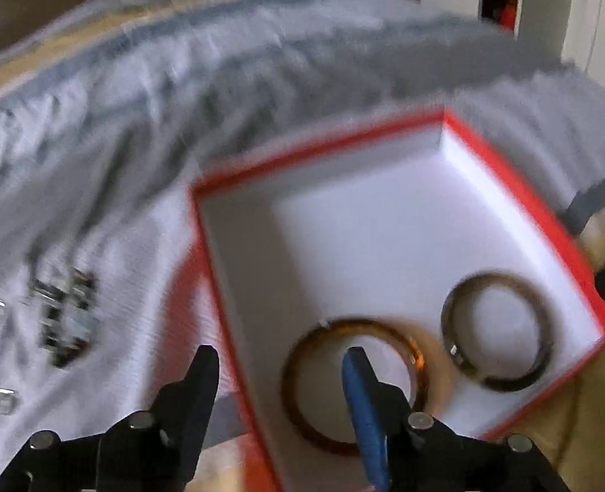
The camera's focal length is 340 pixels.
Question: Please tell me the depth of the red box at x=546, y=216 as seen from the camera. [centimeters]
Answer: about 17.6 centimeters

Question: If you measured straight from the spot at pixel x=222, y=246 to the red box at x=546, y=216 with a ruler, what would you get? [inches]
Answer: about 8.4 inches

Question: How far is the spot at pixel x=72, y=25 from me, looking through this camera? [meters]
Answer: about 0.842 meters

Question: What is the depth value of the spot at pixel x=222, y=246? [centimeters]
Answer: about 22.8 centimeters

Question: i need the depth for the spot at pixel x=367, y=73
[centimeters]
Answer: about 36.7 centimeters

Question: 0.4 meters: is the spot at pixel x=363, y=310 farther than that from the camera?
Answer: nope

